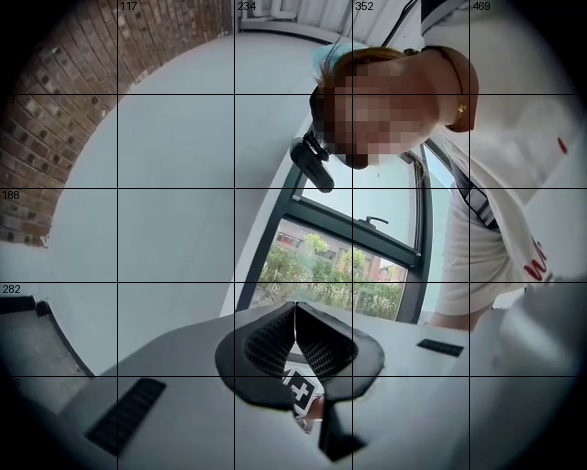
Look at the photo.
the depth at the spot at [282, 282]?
635 millimetres or so.
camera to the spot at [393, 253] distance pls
671 millimetres, roughly.
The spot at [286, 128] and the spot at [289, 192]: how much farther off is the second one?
by 248 millimetres
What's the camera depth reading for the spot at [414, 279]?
Roughly 675 millimetres from the viewpoint.
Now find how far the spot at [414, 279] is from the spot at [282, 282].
It comes to 797 millimetres.
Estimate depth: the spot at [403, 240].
The spot at [403, 240] sits about 729 millimetres away.
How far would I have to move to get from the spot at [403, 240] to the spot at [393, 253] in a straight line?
I'd say 156 millimetres.
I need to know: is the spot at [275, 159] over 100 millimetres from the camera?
Yes
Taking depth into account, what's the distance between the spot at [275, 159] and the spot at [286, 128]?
110 millimetres
